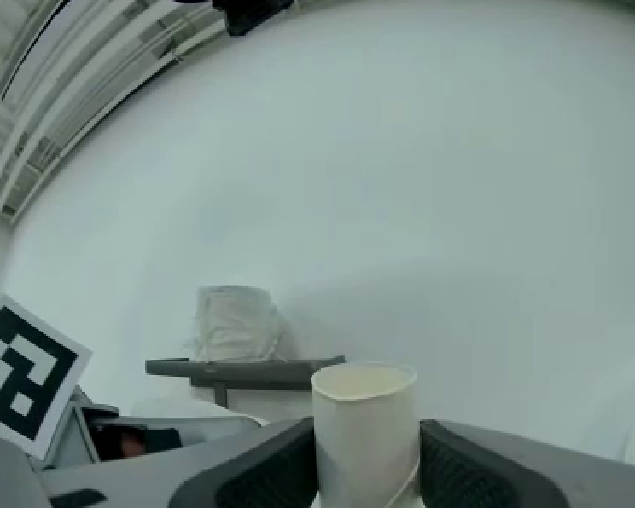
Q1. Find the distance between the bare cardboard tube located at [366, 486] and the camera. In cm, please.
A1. 7.4 centimeters

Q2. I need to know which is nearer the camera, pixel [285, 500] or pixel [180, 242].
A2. pixel [285, 500]

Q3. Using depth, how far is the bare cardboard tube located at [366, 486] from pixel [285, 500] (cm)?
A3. 3.2 centimeters

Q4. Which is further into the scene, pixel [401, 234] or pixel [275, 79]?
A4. pixel [275, 79]

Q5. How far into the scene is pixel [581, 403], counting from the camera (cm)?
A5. 18.7 centimeters

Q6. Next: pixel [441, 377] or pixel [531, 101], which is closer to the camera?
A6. pixel [441, 377]

